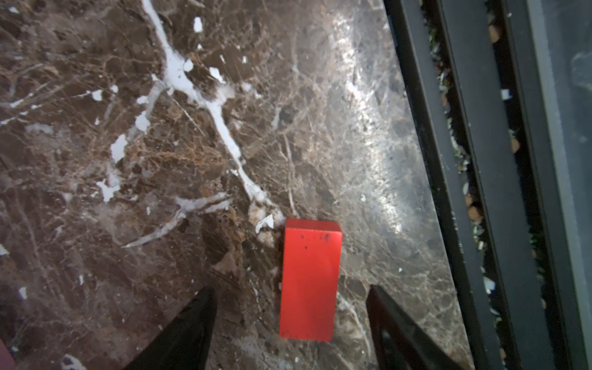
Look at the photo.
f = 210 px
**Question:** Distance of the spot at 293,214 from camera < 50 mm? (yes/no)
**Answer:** No

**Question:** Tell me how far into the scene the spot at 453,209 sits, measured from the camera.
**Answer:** Approx. 118 mm

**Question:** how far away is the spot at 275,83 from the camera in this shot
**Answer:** Approx. 112 mm

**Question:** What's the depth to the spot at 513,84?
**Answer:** Approx. 108 mm

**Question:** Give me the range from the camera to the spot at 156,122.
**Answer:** Approx. 116 mm

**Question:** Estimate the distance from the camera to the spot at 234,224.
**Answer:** Approx. 123 mm

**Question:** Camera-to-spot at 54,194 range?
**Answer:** Approx. 123 mm

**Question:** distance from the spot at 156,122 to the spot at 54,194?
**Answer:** Approx. 76 mm

